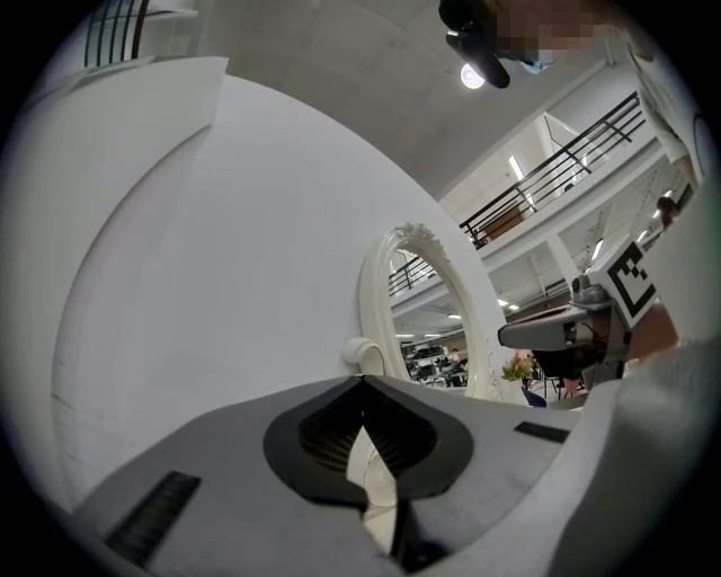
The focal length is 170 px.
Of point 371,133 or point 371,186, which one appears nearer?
point 371,186

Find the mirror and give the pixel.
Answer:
(434, 338)

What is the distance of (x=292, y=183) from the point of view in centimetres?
43.1

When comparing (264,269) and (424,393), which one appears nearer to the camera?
(424,393)

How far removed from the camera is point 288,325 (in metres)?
0.279

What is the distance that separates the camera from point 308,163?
519 millimetres

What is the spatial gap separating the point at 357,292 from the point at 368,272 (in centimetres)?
5.5

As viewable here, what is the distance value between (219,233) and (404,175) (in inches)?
53.44

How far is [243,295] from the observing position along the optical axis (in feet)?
0.833

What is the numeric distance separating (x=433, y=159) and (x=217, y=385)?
4.619 meters

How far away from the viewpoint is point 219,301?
226 millimetres

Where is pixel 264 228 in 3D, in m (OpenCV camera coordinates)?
(-0.210, -0.131, 0.325)

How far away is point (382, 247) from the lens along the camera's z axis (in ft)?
1.466

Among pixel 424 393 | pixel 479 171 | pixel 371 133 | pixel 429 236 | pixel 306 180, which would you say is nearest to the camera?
pixel 424 393

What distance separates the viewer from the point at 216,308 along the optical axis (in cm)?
22.0

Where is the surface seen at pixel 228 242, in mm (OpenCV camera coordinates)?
(-253, -88, 268)

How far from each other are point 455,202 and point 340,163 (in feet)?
15.678

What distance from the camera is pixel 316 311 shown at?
31.8 centimetres
